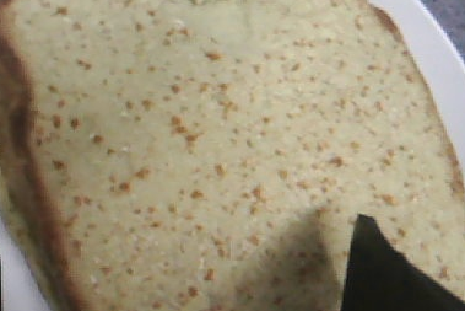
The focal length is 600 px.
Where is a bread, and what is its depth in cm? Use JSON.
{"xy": [194, 86], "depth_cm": 12.9}
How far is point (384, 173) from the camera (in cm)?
14.3
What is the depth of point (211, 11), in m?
0.134
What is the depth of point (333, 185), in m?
0.136
